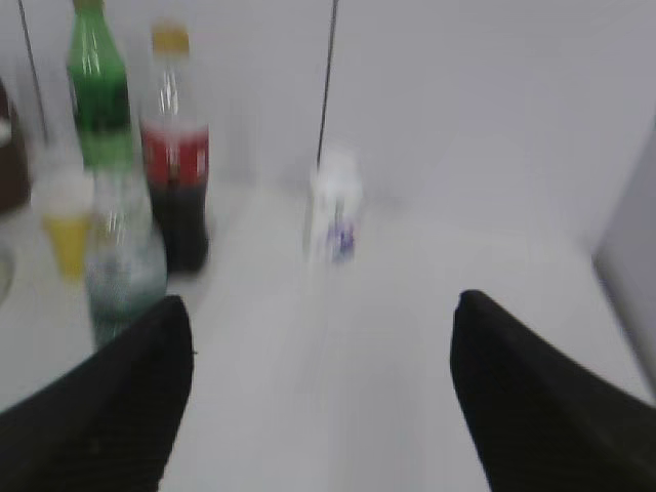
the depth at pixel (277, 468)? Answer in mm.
362

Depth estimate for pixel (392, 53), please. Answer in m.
0.630

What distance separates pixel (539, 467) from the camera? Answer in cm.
8.0

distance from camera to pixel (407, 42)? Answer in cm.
62.1

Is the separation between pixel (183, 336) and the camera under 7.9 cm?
No

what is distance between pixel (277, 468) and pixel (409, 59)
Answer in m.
0.488

